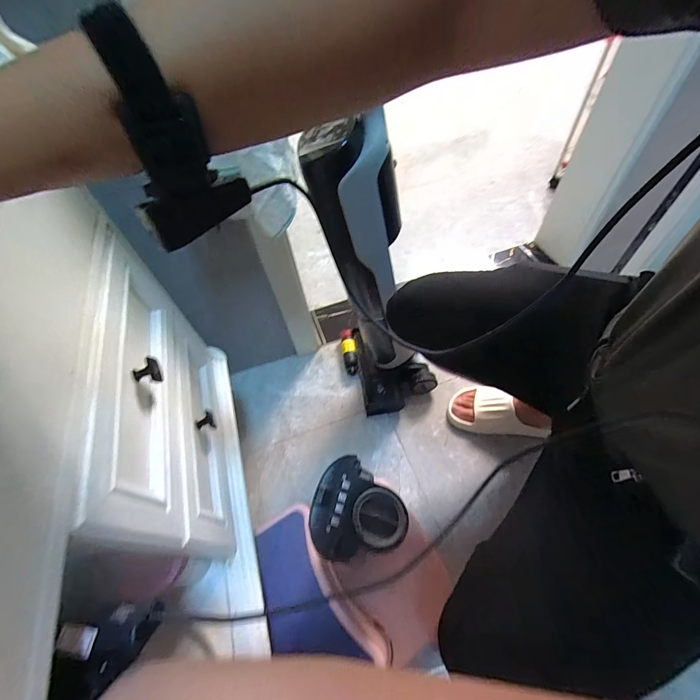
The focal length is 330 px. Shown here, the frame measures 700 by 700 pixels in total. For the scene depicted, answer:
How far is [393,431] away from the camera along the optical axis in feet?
2.812

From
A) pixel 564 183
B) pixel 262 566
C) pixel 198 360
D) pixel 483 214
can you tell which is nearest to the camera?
pixel 262 566

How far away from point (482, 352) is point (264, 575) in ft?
1.560

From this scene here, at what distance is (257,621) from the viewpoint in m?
0.436

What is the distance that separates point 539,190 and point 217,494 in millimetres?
1587

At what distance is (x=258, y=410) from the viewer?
902mm

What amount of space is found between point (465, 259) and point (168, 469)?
3.928 feet

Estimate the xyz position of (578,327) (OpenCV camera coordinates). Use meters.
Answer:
(0.325, -0.032, 0.472)

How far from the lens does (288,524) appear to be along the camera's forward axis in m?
0.546

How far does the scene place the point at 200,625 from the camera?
1.365 feet

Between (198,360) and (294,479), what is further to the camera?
(294,479)

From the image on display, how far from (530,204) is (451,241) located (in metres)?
0.368

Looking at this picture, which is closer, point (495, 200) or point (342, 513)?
point (342, 513)

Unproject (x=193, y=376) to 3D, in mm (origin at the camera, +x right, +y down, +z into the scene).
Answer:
(-251, 43, 533)

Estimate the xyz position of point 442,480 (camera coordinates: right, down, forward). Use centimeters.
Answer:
(21.7, 30.6, 78.2)

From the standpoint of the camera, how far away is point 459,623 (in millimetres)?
467

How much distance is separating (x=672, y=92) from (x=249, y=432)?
124.5 cm

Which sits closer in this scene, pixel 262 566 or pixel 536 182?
pixel 262 566

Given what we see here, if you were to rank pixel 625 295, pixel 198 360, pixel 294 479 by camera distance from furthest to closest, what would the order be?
pixel 294 479 > pixel 198 360 > pixel 625 295

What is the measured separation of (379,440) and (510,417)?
318mm

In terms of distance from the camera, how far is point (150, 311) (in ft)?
1.470

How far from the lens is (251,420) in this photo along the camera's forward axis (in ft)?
2.902

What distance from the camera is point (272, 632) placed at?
44.3 cm
